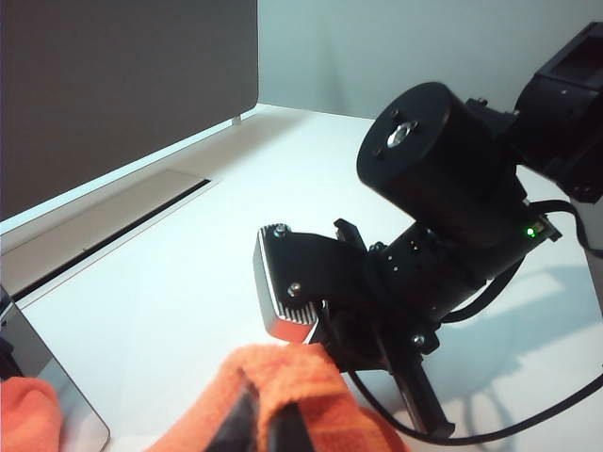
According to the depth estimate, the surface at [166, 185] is 696 millimeters from the camera.
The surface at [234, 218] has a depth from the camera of 608 millimeters.
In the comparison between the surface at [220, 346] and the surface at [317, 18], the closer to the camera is the surface at [220, 346].
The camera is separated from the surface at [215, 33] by 840 millimeters.
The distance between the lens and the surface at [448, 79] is 1043 millimeters.
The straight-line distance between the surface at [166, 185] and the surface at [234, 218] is 163 millimeters.
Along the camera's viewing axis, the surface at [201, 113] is 857 millimeters out.
